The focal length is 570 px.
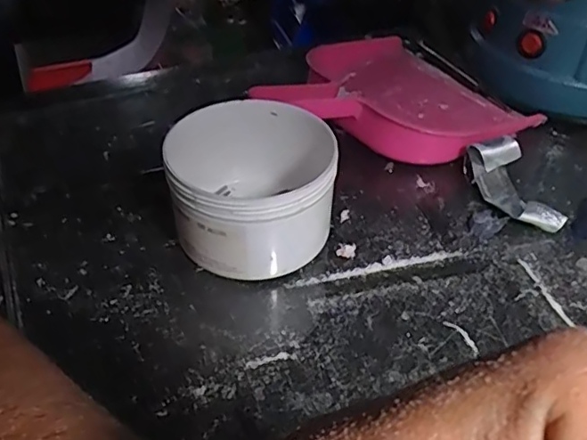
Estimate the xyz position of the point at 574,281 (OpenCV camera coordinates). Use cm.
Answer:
(15.6, 3.4, 31.4)

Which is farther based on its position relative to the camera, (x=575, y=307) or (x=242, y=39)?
(x=242, y=39)

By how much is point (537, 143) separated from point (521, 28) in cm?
8.6

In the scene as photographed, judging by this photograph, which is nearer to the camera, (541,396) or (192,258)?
(541,396)

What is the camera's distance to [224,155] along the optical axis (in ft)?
1.114

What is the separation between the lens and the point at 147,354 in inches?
10.94

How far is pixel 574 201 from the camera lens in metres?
0.366

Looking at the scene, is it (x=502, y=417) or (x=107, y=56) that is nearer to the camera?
(x=502, y=417)

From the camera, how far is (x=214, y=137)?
0.331m

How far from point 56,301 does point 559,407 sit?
0.276 metres

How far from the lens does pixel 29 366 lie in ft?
0.671

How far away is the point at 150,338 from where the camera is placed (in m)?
0.281

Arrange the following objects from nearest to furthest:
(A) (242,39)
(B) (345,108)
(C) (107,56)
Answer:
(B) (345,108) < (C) (107,56) < (A) (242,39)

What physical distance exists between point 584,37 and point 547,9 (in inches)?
1.29

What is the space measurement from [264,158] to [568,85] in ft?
0.787

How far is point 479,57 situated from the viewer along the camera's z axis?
46.9 cm

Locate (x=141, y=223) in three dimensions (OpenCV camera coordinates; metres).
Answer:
(-0.092, 0.002, 0.344)

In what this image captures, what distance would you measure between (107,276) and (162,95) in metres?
0.188

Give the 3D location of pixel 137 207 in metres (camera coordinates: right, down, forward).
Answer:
(-0.096, -0.007, 0.351)

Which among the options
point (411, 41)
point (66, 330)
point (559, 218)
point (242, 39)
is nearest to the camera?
point (66, 330)

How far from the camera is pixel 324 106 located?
0.382 meters

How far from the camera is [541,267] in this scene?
0.321 metres

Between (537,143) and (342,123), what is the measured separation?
0.147m
